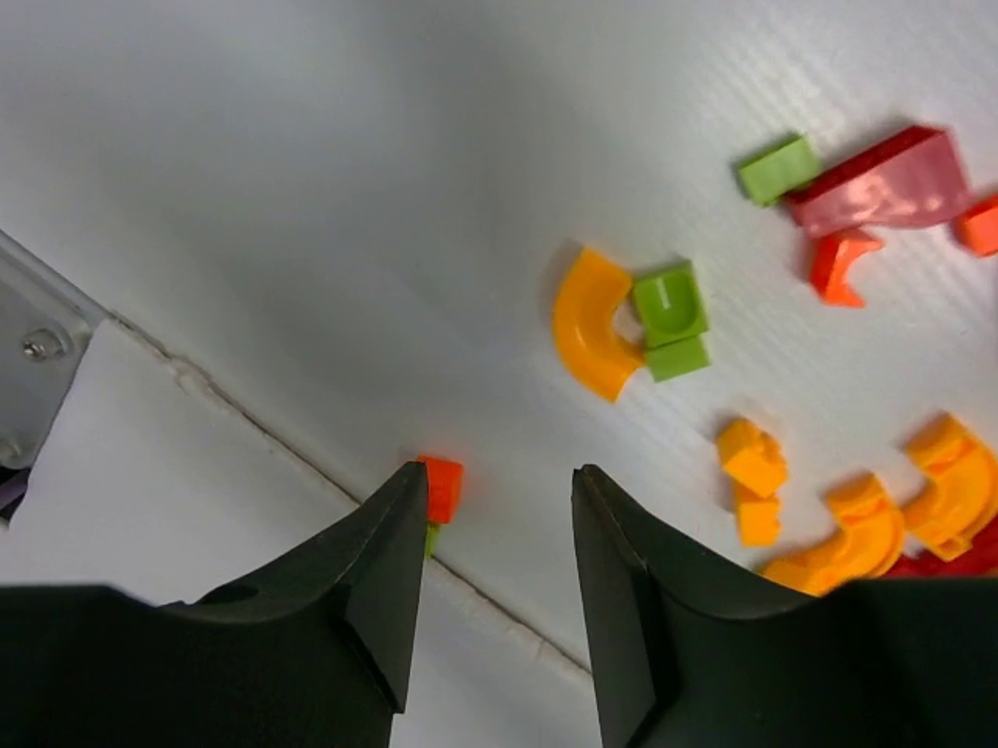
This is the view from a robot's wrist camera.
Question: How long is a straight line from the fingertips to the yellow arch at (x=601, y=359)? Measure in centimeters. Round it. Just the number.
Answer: 5

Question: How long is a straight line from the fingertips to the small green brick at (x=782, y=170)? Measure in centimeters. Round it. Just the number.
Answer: 10

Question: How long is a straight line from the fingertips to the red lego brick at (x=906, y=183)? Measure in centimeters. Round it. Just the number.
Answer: 11

